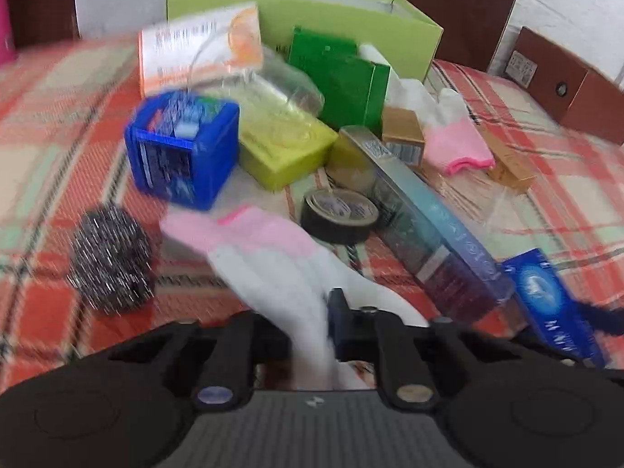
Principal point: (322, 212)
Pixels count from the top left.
What would the coordinates of the black tape roll be in the camera's reference frame (x forward, y left, z up), in centimetres?
(19.5, -1.5, 0.1)
How is the pink cuff positioned relative to the camera? Give its x, y, z in centimetres, where the axes are x forward, y left, z up.
(16.7, 2.2, -1.0)
Relative to the camera, what is the 3D location of the steel scourer? Give three values in centimetres along the axes x forward, y left, z up.
(12.3, 8.6, -2.0)
